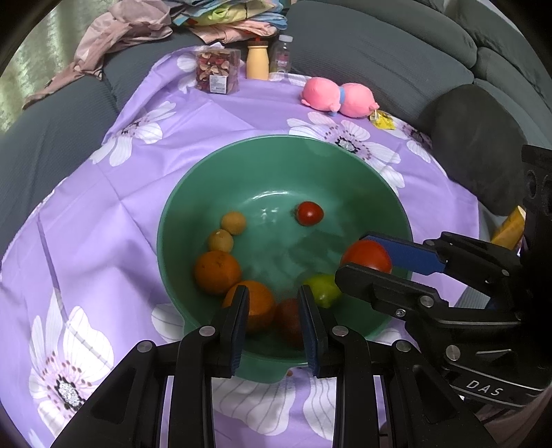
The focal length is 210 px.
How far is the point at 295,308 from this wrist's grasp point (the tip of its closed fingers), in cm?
4.8

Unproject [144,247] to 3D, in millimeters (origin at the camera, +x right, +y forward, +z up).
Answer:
(-152, 213, -14)

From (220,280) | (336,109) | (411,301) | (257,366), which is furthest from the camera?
(336,109)

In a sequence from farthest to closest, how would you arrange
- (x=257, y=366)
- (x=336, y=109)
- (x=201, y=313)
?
(x=336, y=109) → (x=201, y=313) → (x=257, y=366)

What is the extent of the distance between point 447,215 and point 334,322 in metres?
0.378

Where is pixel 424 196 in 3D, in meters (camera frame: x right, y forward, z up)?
(0.267, 0.309, 0.071)

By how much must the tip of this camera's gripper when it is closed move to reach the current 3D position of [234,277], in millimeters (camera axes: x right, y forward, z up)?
(-35, 50, -1)

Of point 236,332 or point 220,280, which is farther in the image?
point 220,280

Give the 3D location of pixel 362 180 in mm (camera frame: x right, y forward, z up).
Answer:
(89, 197, 56)

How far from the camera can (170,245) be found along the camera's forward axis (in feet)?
0.494

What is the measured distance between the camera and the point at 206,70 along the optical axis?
14.74 inches

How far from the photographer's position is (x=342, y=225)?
235 millimetres

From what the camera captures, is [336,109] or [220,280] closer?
[220,280]

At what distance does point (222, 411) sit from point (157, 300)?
4.59 inches

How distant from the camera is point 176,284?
13.4 centimetres

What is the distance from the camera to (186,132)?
31.4cm

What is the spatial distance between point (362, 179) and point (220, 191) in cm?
14.6

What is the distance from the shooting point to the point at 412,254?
0.361 ft

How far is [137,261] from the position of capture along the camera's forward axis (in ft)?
0.662

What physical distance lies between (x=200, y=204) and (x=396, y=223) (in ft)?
0.605

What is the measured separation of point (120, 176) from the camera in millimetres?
265

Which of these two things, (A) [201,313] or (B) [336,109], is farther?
(B) [336,109]

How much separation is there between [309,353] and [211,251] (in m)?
0.135

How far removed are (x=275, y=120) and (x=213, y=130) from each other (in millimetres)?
127

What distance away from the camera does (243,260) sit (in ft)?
0.704

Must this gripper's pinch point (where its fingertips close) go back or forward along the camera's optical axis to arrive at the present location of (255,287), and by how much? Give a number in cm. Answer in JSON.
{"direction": "forward", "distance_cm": 3.7}

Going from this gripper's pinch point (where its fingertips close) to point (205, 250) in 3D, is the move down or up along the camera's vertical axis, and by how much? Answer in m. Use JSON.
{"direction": "up", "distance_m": 0.021}
